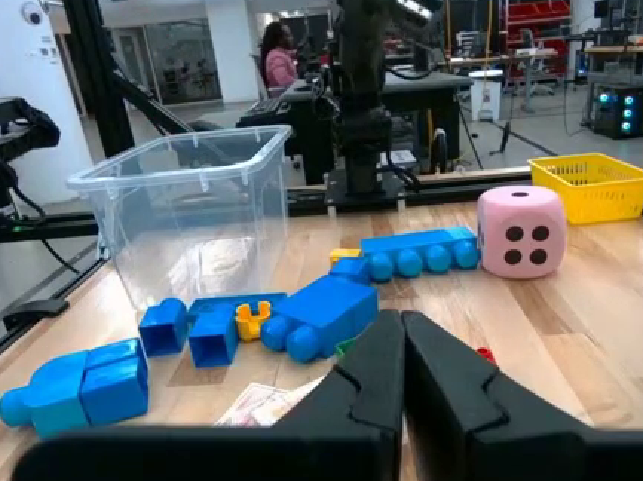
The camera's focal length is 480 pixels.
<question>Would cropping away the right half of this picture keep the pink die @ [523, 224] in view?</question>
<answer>no</answer>
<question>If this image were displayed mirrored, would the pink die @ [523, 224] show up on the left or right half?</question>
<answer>left</answer>
